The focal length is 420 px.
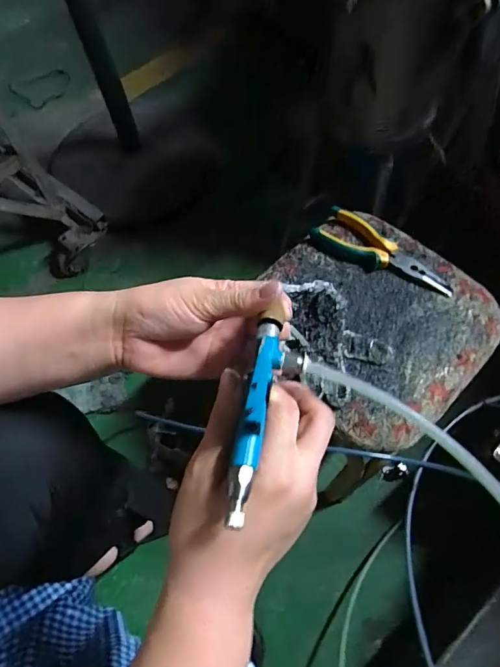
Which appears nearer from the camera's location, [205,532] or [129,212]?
[205,532]

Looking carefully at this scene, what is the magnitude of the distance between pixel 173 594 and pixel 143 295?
0.598ft

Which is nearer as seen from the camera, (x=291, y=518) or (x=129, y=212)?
(x=291, y=518)

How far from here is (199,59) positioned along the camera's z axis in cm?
126.6

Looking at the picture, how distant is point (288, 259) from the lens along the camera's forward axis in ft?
1.844

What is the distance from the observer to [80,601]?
46.0cm

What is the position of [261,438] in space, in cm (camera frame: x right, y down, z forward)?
(0.6, 5.5, 22.0)

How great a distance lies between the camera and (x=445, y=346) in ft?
1.620

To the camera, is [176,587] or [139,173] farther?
[139,173]

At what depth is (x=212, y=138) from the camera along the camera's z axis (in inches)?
43.08

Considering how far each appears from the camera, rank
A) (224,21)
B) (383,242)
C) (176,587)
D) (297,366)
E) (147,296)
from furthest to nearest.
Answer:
(224,21) > (383,242) > (147,296) > (297,366) > (176,587)

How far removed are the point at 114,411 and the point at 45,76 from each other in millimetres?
1248

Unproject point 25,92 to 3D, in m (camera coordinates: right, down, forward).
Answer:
(-0.739, -0.790, 1.370)

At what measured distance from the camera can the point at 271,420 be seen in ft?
0.765

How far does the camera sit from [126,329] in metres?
0.287

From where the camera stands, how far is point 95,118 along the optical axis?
1.272 m

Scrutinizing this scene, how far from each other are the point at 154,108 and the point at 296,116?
0.484 meters

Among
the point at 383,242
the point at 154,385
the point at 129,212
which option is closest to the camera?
the point at 383,242

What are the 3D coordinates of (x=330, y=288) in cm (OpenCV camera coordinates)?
(9.7, -5.5, 50.4)

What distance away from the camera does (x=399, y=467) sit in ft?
2.491

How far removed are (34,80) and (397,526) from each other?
1699mm

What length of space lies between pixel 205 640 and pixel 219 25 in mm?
1755

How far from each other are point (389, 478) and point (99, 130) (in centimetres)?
119.3
